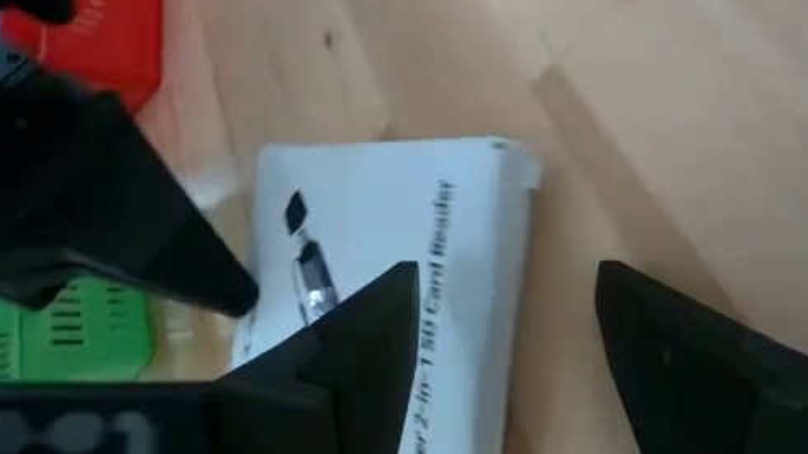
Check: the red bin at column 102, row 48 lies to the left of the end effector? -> Yes.
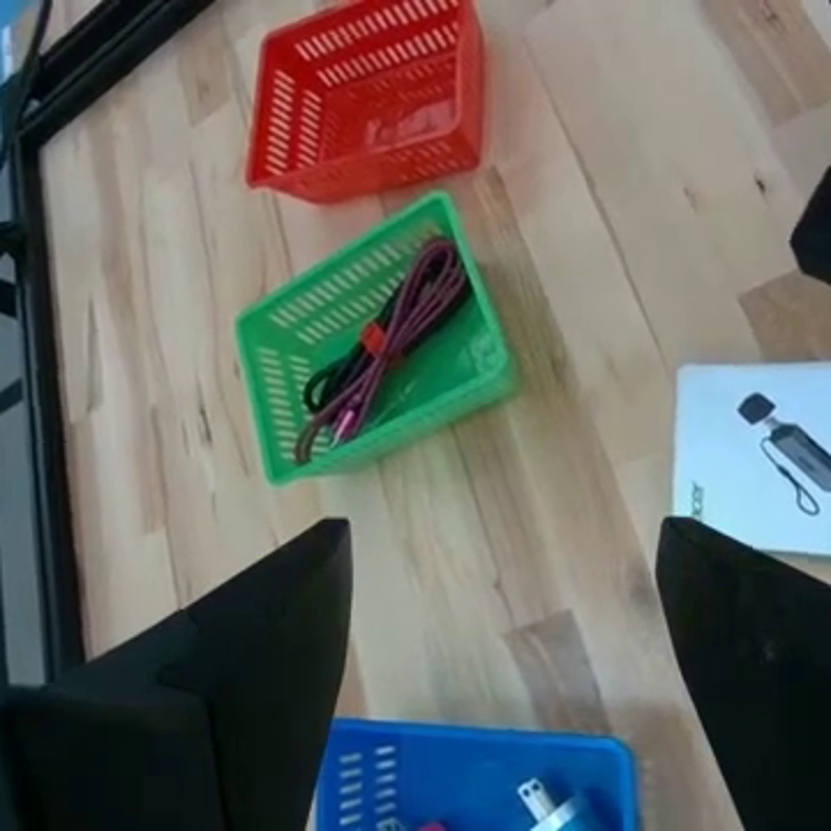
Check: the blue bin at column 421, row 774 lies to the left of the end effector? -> Yes.
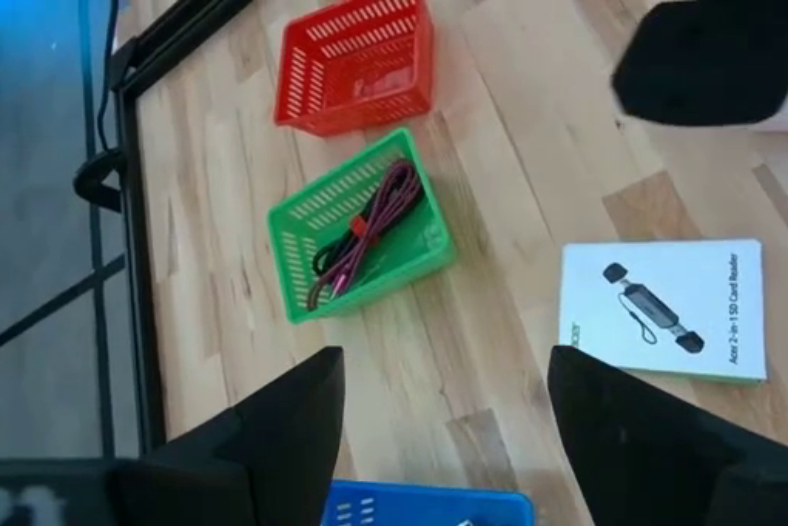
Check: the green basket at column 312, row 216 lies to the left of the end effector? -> Yes.
